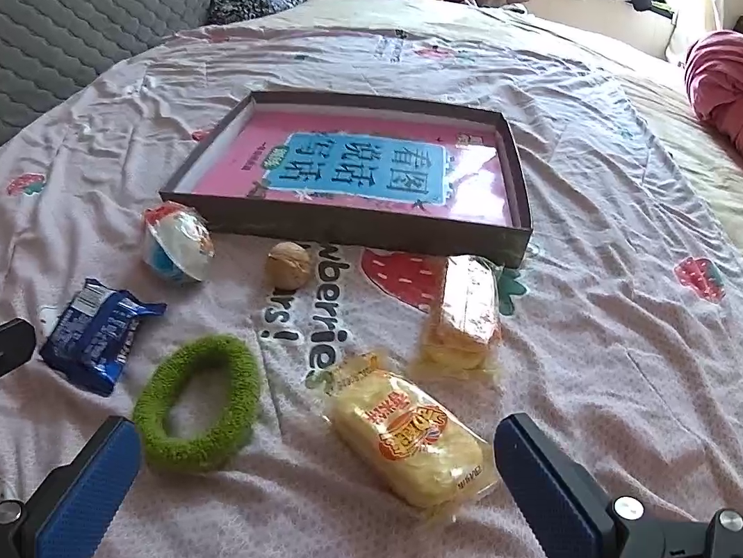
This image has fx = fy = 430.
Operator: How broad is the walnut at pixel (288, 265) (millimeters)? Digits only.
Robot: 33
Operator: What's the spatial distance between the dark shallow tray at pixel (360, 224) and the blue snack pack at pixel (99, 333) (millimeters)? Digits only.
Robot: 199
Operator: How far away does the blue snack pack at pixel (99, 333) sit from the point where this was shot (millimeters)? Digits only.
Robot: 240
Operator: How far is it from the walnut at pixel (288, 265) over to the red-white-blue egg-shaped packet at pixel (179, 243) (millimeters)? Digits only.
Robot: 77
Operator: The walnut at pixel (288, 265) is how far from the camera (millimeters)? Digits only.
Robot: 287
